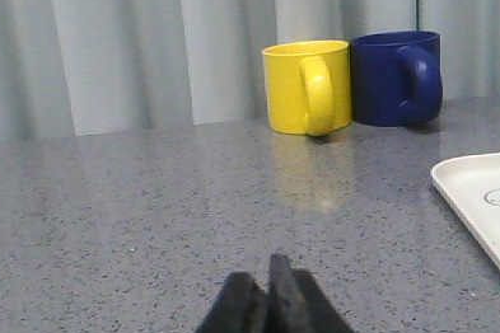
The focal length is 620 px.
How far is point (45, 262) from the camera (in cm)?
40.0
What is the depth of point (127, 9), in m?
0.689
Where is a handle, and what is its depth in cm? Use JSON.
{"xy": [313, 67], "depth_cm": 57.8}
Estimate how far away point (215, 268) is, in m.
0.365
